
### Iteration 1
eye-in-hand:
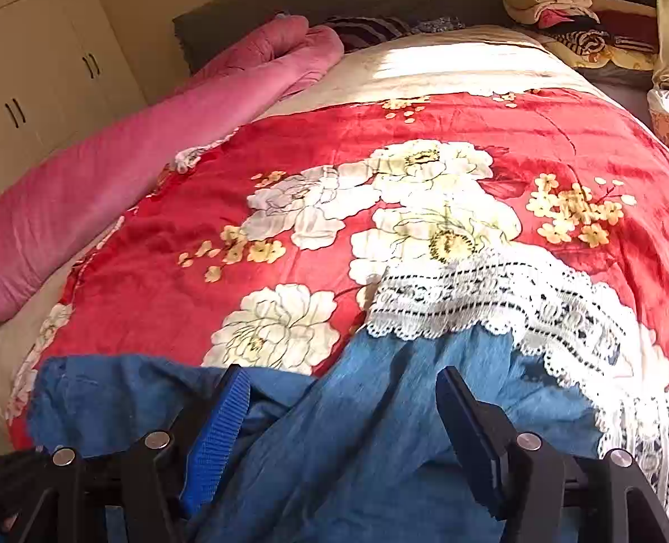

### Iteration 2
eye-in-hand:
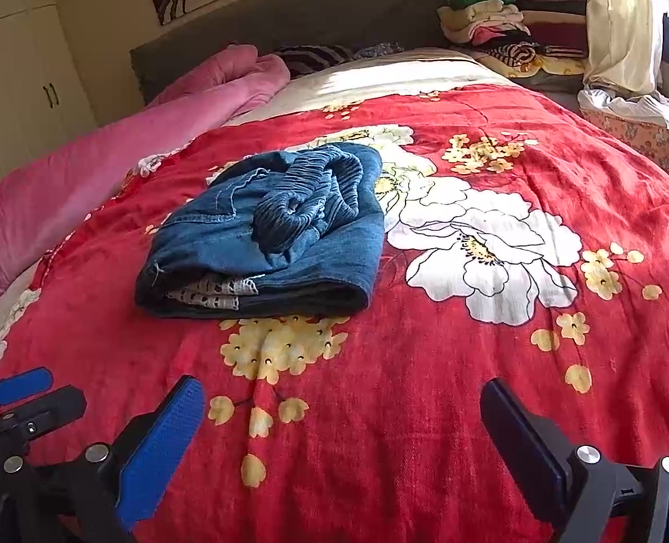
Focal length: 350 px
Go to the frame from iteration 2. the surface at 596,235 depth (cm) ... 20.8
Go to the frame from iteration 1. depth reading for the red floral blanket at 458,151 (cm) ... 36.8
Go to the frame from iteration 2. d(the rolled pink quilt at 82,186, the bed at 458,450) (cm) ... 84.0
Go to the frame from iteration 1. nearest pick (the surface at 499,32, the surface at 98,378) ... surface at 98,378
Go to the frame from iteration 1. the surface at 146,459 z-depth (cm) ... 6.7
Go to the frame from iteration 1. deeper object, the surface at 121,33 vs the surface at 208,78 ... surface at 121,33
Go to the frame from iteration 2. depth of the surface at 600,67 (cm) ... 98.2
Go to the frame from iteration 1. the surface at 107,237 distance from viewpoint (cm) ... 51.2
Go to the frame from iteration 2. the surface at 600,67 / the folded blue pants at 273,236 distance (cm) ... 169.6
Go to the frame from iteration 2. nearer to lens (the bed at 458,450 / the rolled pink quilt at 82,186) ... bed
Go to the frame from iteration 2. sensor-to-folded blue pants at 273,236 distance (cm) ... 22.7
